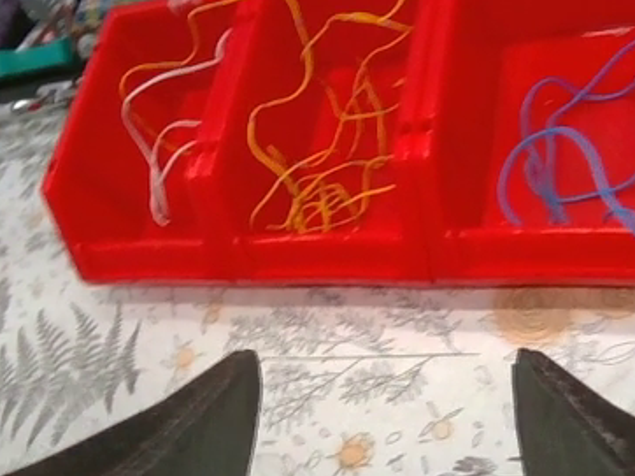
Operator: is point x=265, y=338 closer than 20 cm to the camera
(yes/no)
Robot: no
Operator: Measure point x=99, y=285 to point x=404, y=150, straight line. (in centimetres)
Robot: 23.6 cm
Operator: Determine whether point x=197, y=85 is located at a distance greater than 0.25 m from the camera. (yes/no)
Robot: yes
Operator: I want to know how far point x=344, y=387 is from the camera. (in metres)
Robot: 0.365 m
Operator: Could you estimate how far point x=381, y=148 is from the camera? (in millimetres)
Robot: 412 mm
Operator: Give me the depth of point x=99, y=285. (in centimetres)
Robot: 45.4 cm
